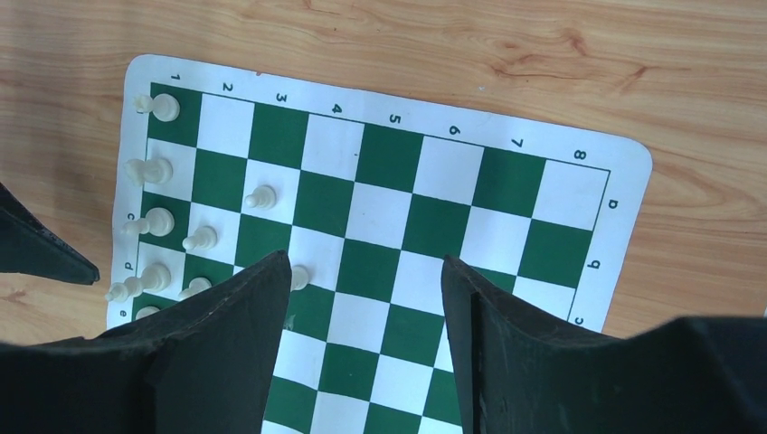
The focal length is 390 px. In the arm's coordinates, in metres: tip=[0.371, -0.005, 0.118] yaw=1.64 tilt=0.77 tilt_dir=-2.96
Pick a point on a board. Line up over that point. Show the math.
Board: at (411, 181)
Spot straight below the gripper: (390, 225)
Offset right in the image ≈ 0.013 m
Offset up in the image ≈ 0.028 m
Image right, in the arm's axes = (cos(yaw), sin(yaw)) = (cos(1.64), sin(1.64)) = (-0.069, 0.998)
Image up, in the arm's axes = (-sin(yaw), cos(yaw)) = (-0.998, -0.069)
Move = offset right × image right + offset up × image up = 0.013 × (-0.069, 0.998) + 0.028 × (-0.998, -0.069) = (-0.029, 0.011) m
Target = tip + move = (0.371, -0.005) + (-0.029, 0.011) = (0.342, 0.006) m
Distance to move = √((-0.029)² + 0.011²) = 0.031 m
Lined up to begin with (within 0.02 m)? 0.031 ≥ 0.02, so no
